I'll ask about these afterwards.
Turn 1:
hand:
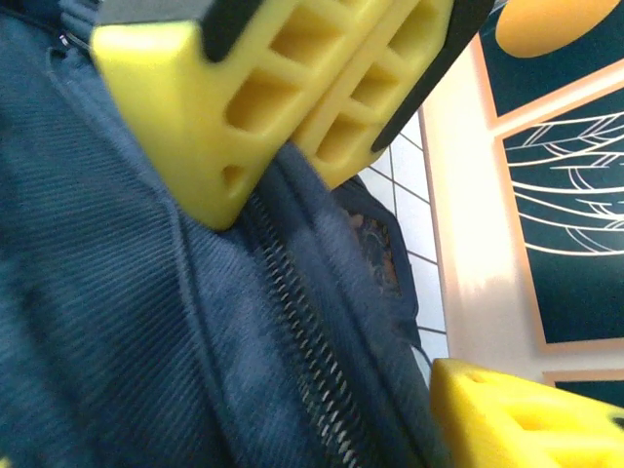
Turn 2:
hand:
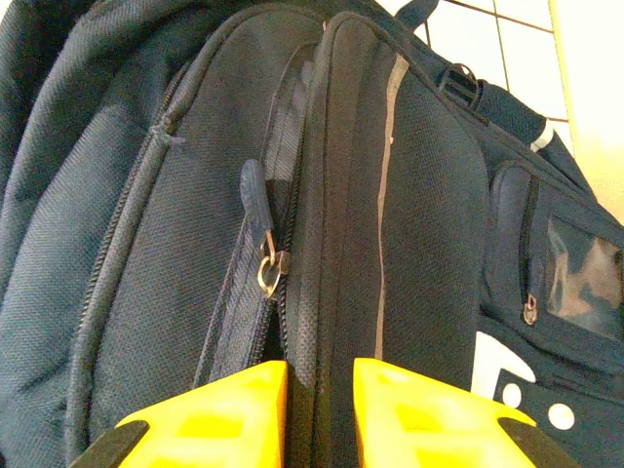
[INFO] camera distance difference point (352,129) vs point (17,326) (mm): 44
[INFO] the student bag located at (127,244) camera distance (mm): 107
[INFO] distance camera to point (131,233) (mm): 108
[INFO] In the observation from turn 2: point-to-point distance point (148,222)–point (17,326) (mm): 44
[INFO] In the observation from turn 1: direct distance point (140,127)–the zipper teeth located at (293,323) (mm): 43
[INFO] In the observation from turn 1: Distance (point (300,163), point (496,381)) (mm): 57
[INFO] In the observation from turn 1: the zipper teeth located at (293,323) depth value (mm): 65
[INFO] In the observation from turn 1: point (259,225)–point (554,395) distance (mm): 62
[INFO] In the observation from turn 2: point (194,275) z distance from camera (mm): 112
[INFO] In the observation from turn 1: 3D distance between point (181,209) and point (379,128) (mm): 46
